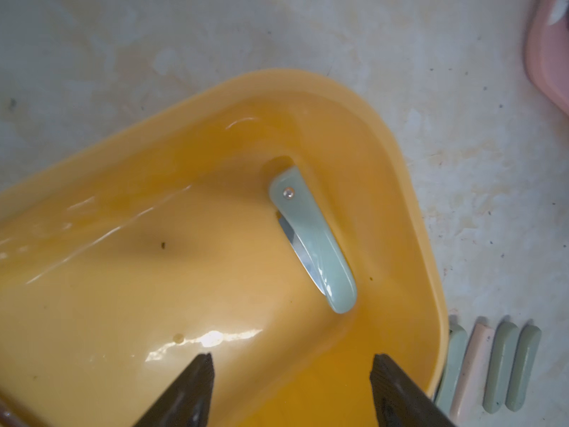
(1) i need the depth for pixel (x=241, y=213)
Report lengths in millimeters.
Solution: 135 mm
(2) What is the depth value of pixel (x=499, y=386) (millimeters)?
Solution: 266 mm
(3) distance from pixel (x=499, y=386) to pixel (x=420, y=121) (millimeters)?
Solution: 301 mm
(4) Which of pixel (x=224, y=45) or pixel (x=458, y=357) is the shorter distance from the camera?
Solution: Pixel (x=224, y=45)
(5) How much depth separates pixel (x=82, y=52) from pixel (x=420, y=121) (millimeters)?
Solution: 69 mm
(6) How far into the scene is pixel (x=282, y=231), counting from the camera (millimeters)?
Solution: 145 mm
